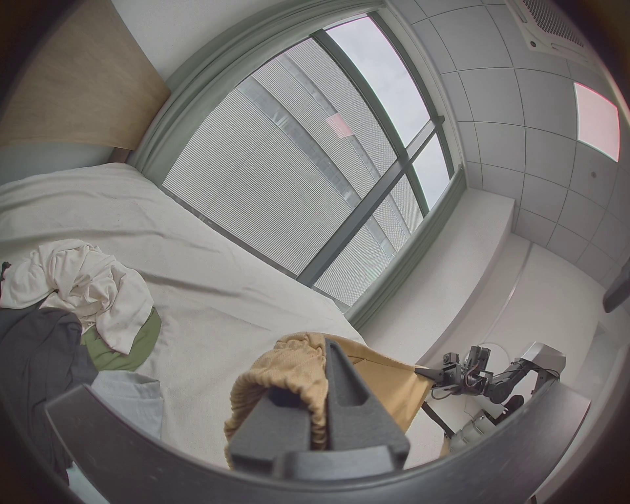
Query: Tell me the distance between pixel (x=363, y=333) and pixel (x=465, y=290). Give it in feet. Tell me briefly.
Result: Close to 4.4 feet.
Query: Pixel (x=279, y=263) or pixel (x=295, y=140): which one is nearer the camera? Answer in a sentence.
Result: Pixel (x=295, y=140) is nearer.
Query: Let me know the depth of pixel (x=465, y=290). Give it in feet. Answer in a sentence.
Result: That's 4.8 feet.
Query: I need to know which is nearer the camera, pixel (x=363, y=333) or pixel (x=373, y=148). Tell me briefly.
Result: Looks like pixel (x=373, y=148).
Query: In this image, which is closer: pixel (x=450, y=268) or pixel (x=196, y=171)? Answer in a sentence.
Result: It looks like pixel (x=196, y=171) is nearer.
